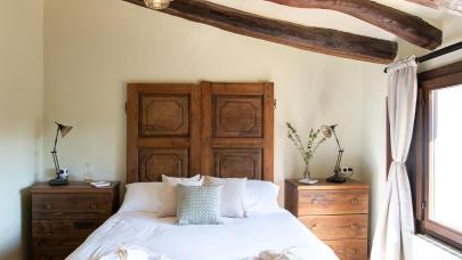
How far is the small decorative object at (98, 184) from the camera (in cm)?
306.2
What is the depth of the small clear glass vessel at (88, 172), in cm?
332.6
